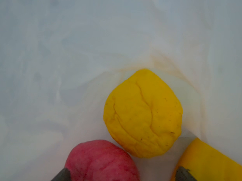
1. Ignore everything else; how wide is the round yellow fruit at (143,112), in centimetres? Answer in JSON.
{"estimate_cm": 6.5}
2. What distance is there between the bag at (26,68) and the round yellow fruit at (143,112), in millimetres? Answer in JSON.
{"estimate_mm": 246}
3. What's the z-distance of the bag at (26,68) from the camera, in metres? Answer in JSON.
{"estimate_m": 0.240}
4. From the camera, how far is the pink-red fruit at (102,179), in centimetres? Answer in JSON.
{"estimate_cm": 9.4}
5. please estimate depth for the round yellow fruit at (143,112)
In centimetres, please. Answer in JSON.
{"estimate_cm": 10.5}
